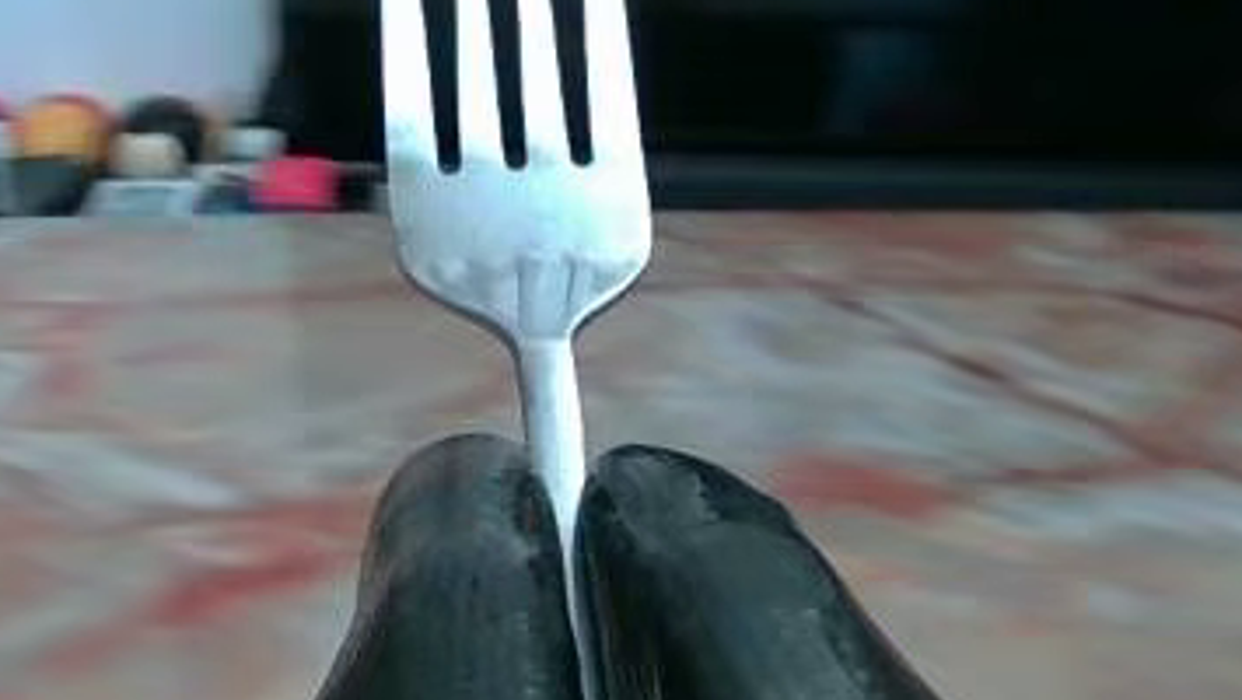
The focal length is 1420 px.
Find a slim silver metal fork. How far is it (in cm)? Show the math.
Location: (530, 246)
Edge pixels: (389, 197), (643, 169)
Apparent size = √((643 - 389)² + (197 - 169)²) = 256 px
True size ≈ 2.2 cm
Depth = focal length · true size / apparent size = 1420 · 2.2 / 256 = 12.2 cm
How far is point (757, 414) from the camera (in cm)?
55.9
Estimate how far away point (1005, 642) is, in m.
0.406
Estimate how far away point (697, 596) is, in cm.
7.3
